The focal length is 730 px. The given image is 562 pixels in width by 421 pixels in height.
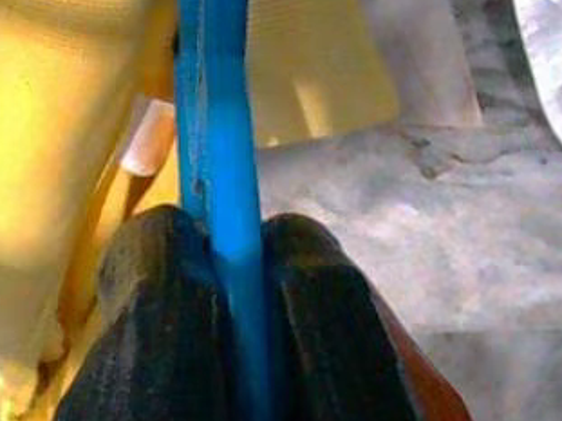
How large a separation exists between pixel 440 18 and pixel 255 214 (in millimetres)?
1070

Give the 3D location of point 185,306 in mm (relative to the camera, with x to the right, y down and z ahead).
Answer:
(-9, 9, 68)

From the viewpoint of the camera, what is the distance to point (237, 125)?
0.274 ft

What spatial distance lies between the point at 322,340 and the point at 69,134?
7.0cm

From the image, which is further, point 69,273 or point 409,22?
point 409,22

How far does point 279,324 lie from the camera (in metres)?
0.072

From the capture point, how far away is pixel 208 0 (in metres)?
0.085

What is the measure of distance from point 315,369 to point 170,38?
0.075 meters

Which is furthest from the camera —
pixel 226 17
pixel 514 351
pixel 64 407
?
pixel 514 351

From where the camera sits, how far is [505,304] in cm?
94.2

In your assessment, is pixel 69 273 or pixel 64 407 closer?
pixel 64 407

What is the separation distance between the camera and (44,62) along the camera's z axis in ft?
0.365

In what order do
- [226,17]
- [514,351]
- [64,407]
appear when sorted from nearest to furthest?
[64,407] < [226,17] < [514,351]

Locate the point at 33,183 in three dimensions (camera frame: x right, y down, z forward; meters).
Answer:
(-0.043, -0.005, 0.123)

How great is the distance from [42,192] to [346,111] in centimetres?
5.6

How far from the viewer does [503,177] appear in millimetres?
1014

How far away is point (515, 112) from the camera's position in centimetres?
106.5

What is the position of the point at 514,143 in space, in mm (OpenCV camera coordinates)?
(313, -91, 1042)

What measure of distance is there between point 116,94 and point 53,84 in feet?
0.040

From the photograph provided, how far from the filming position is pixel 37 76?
112 millimetres

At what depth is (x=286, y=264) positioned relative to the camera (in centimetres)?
7.7

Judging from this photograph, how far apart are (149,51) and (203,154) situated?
4.4cm

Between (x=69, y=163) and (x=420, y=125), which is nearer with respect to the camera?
(x=69, y=163)
